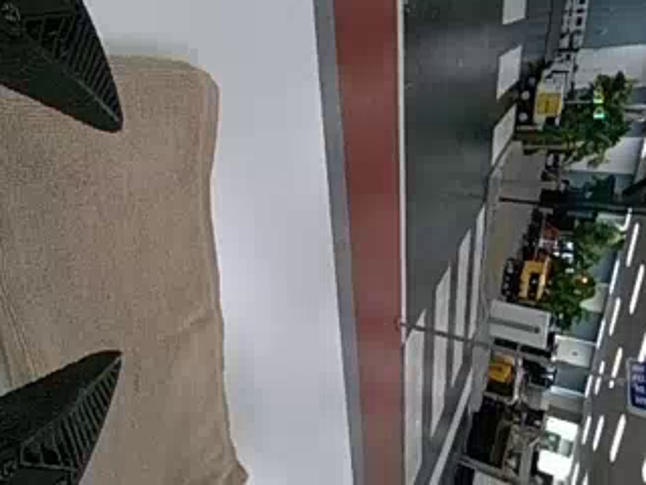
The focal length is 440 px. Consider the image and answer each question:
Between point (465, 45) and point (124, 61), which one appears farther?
point (465, 45)

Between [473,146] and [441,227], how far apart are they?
57.70 inches

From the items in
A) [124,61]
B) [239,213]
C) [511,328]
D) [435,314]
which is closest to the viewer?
[124,61]

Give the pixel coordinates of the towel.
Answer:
[99, 221]

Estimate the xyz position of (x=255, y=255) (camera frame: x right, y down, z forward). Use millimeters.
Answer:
(-69, 13, 444)

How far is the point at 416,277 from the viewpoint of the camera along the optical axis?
4.059 metres

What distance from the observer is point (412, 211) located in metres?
3.655

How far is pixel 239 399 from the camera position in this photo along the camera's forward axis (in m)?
0.457

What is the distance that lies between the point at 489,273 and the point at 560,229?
6.642m

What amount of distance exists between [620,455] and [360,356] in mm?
8794

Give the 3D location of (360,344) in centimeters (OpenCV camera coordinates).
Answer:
(25.3, 70.2, 303.7)

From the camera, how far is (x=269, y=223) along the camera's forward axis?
0.455 meters

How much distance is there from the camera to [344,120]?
7.638 feet

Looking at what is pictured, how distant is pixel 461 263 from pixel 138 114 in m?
5.722

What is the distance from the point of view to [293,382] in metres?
0.550

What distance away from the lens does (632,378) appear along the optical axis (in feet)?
9.532

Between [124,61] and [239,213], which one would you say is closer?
[124,61]

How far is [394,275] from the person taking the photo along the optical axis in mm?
3455
